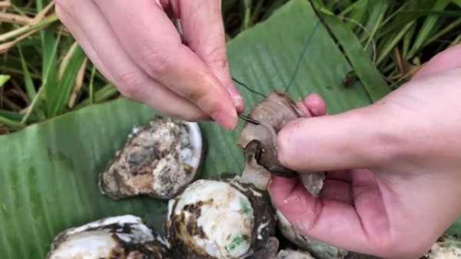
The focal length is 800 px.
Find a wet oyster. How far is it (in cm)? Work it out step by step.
Location: (154, 161)
Opposite edges: (101, 191), (200, 134)
Size in pixels = √((200 - 101)² + (191 - 134)²) = 114 px
Actual size ≈ 6.8 cm
Distance from the camera = focal length × actual size / size in pixels = 800 × 6.8 / 114 = 47.7 cm
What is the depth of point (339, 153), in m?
0.335
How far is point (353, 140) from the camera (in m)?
0.329
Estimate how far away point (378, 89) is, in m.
0.492
